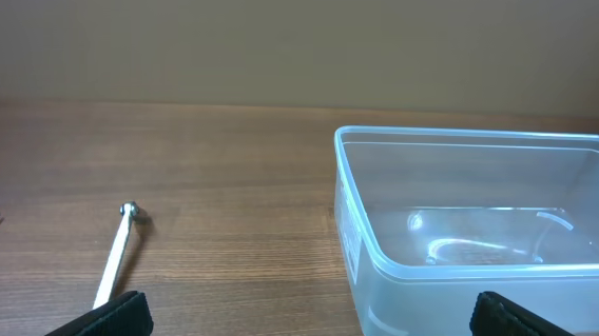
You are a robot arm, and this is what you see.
<question>Which way should I jog the tool to line it up with the tub at (419, 302), left or right?</question>
<answer>right</answer>
<question>From the wrist camera view, is the silver wrench at (114, 264) on the gripper's left side?</question>
<answer>yes</answer>
